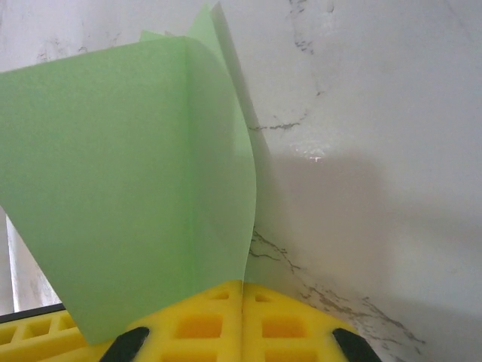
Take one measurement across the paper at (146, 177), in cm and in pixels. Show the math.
Physical size ≈ 7.3 cm
Edges: (12, 220), (249, 144)
Size in the image = sqrt((249 - 12)^2 + (220 - 144)^2) = 249 px
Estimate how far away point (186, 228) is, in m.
0.118
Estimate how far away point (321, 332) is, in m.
0.062
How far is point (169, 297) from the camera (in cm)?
11.6
